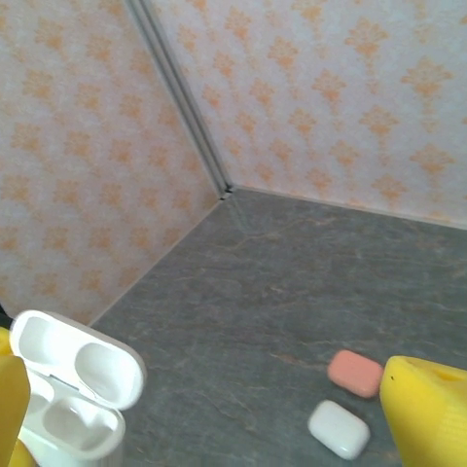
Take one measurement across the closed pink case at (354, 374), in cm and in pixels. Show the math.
True size ≈ 4.3 cm
Opposite edges: (348, 390), (363, 356)
Apparent size = √((363 − 348)² + (390 − 356)²) = 37 px
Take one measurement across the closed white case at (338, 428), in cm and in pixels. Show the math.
True size ≈ 4.4 cm
Opposite edges: (326, 447), (350, 413)
Apparent size = √((350 − 326)² + (447 − 413)²) = 42 px
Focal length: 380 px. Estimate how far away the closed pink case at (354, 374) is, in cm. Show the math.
Distance = focal length × true size ÷ apparent size = 380 × 4.3 ÷ 37 = 44.2 cm
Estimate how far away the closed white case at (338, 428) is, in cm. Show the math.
Distance = focal length × true size ÷ apparent size = 380 × 4.4 ÷ 42 = 39.8 cm
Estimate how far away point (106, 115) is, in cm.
76.7
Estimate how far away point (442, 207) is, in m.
0.590
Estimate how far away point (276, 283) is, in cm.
63.2
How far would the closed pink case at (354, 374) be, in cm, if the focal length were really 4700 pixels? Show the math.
Distance = focal length × true size ÷ apparent size = 4700 × 4.3 ÷ 37 = 546.2 cm
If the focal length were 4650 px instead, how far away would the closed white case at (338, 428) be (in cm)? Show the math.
Distance = focal length × true size ÷ apparent size = 4650 × 4.4 ÷ 42 = 487.1 cm
